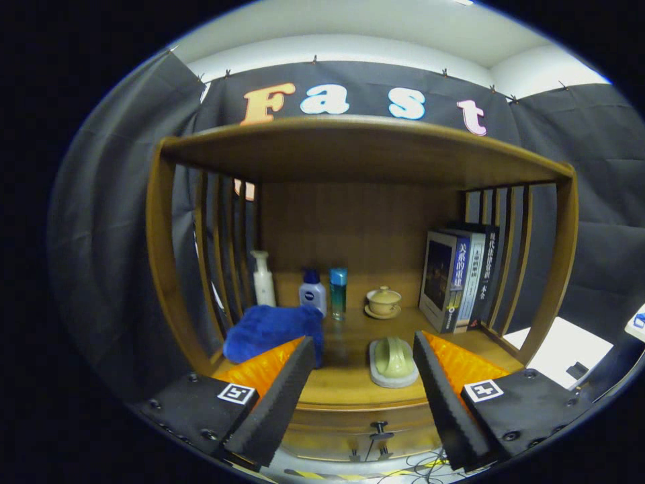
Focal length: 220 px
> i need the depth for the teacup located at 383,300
18.5 in.
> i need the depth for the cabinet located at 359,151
10.2 in.
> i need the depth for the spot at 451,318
14.7 in.
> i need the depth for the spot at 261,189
20.9 in.
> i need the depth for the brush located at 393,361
10.4 in.
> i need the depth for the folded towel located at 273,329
14.1 in.
